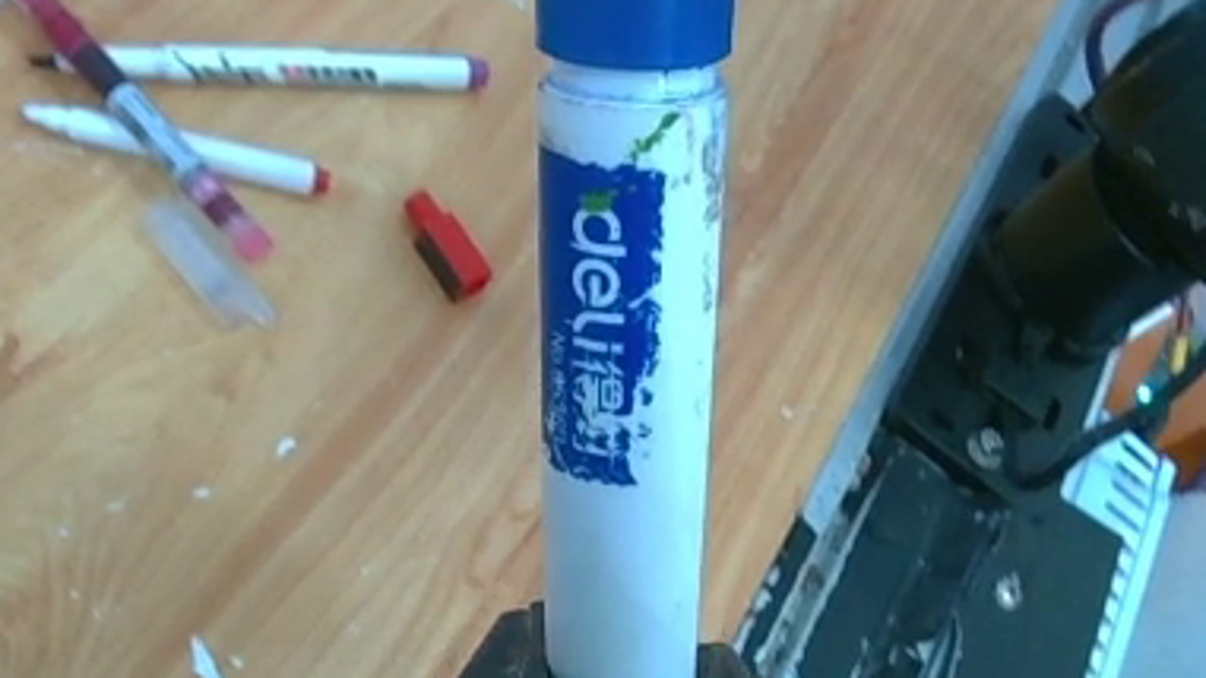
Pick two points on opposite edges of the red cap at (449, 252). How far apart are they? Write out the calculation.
Physical size ≈ 3.6 cm
Endpoints: (411, 195), (476, 293)
Apparent size = √((476 − 411)² + (293 − 195)²) = 118 px
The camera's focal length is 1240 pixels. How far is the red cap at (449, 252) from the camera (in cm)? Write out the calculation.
Distance = focal length × physical size ÷ apparent size = 1240 × 3.6 ÷ 118 = 37.8 cm
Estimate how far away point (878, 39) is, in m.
0.501
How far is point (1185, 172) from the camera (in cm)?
35.9
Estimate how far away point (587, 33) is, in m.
0.085
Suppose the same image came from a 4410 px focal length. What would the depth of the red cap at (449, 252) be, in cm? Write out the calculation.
Distance = focal length × physical size ÷ apparent size = 4410 × 3.6 ÷ 118 = 134.5 cm
